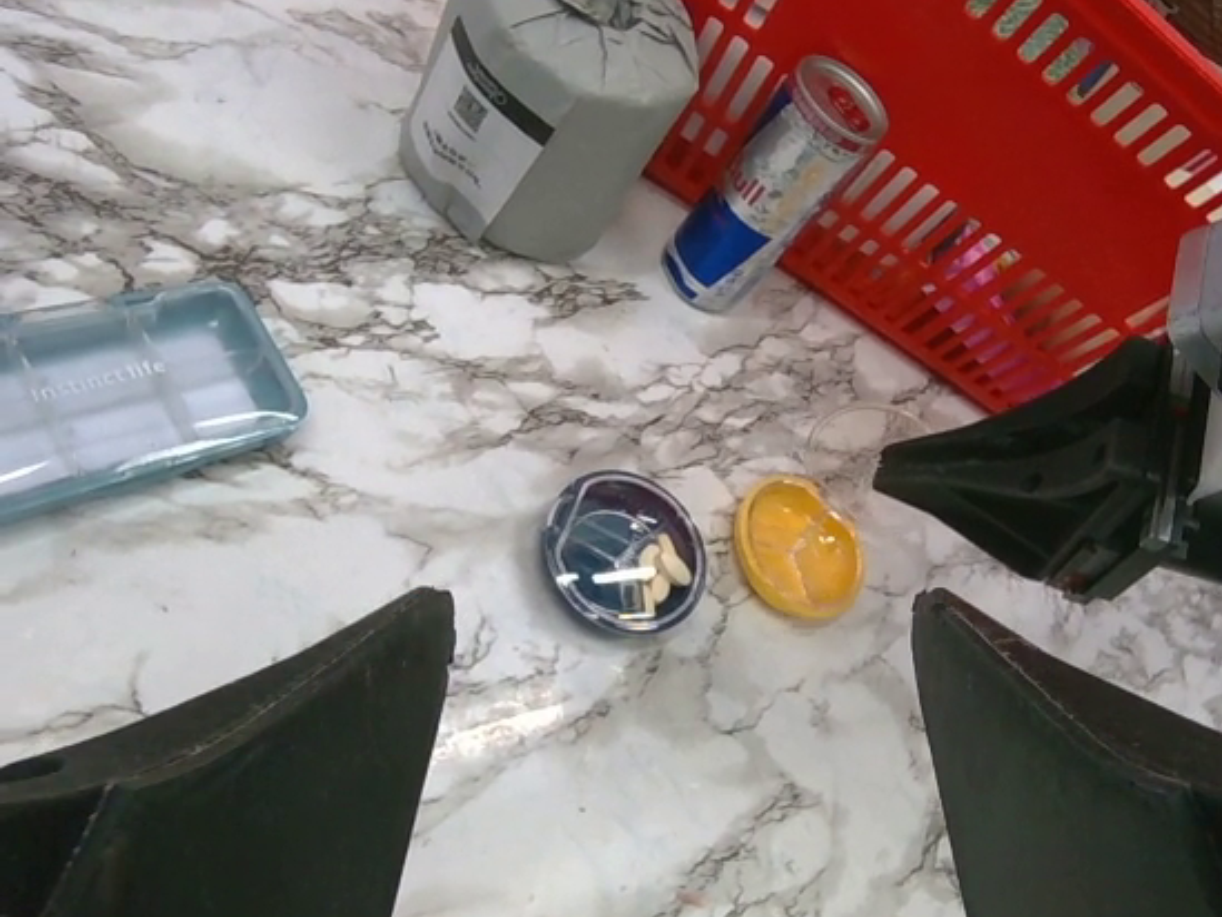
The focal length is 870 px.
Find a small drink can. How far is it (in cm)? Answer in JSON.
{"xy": [824, 121], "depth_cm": 38.4}
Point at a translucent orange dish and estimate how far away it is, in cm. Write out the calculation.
Pixel: (797, 553)
Opposite edges: (746, 496), (850, 607)
Span in pixels = √((850 − 746)² + (607 − 496)²) = 152 px
Actual span ≈ 7.4 cm
Depth = focal length × actual span / span in pixels = 870 × 7.4 / 152 = 42.4 cm
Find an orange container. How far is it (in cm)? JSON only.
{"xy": [1065, 136], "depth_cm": 41.1}
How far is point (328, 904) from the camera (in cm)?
10.3
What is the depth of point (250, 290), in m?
0.35
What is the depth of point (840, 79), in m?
0.41
